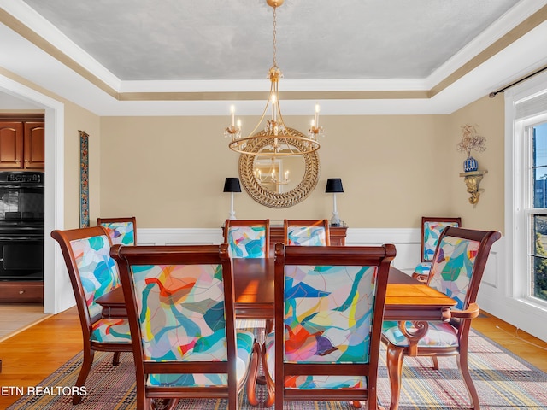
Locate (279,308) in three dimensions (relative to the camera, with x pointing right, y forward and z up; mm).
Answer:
(21, 1268, -397)

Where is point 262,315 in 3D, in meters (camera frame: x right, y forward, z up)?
(-0.05, 1.54, -0.51)

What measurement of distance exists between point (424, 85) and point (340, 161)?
1302 mm

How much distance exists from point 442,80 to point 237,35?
225 centimetres

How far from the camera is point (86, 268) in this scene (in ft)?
6.37

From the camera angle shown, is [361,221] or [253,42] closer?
[253,42]

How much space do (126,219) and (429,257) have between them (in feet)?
12.3

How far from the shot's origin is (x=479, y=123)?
12.5 feet

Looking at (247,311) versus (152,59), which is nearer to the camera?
(247,311)

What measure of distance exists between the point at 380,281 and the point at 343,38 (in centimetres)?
238

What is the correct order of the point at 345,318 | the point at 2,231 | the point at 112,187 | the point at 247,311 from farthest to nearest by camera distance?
the point at 112,187
the point at 2,231
the point at 247,311
the point at 345,318

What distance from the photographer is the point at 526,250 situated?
3.21 meters

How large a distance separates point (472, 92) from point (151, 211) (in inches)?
162

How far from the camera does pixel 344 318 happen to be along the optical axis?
130cm

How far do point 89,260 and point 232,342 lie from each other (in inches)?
46.1

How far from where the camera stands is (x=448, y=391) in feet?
6.82

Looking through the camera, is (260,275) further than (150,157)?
No

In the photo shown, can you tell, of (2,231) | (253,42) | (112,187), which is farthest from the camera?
(112,187)

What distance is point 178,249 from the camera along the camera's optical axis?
47.3 inches

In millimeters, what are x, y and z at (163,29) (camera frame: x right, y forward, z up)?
(-902, 2727, 1443)

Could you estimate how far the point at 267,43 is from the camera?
2.94 m

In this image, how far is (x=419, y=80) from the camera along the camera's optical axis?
380 cm

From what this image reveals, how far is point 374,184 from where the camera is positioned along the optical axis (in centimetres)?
444
